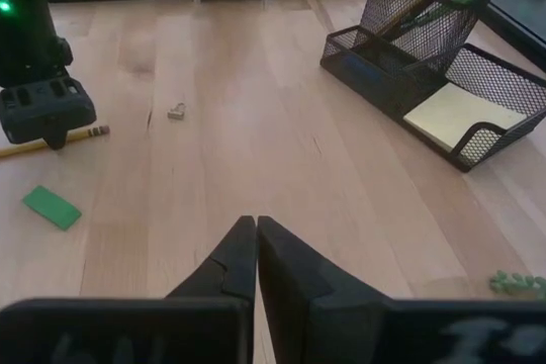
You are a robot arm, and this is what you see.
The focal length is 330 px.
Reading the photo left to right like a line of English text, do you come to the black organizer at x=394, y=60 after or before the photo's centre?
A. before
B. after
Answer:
B
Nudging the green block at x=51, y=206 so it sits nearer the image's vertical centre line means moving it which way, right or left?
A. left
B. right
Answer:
B
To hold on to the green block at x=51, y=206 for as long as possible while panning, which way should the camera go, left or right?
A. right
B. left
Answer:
B
